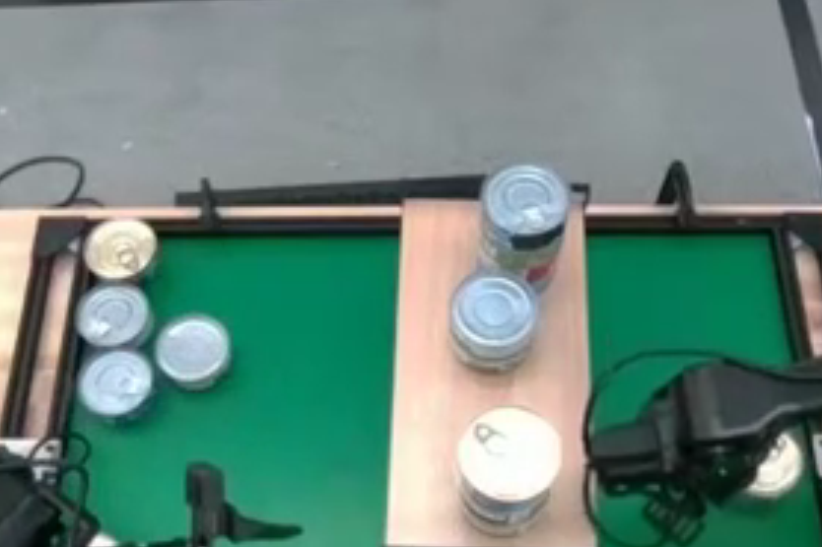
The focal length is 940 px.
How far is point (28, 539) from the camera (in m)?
0.710
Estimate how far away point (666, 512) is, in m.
0.887
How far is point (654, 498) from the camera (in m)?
0.894
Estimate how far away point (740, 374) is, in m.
0.723
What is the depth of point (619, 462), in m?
0.802
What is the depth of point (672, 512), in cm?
88.5
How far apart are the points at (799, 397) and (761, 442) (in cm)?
4.8
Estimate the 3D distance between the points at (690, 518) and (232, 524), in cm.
41.9
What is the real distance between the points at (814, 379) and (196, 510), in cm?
49.0
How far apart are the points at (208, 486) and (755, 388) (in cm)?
43.4
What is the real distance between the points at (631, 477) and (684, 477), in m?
0.062
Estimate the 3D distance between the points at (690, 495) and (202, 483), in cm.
45.0
